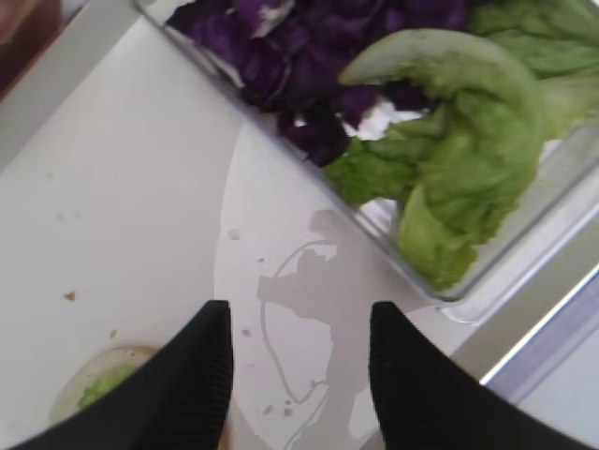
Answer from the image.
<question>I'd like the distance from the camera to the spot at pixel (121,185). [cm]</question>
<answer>23.8</answer>
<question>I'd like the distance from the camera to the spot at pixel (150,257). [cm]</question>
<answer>23.5</answer>
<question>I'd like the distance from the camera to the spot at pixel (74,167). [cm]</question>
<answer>24.1</answer>
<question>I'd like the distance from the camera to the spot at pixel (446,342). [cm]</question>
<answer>21.7</answer>
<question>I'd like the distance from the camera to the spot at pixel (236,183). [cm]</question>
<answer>23.1</answer>
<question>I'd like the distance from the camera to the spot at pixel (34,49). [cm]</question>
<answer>23.5</answer>
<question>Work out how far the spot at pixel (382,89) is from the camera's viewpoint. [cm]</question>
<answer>21.0</answer>
